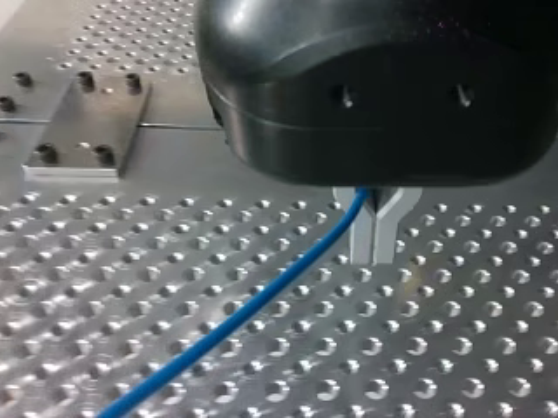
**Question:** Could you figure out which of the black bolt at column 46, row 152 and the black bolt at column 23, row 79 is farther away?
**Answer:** the black bolt at column 23, row 79

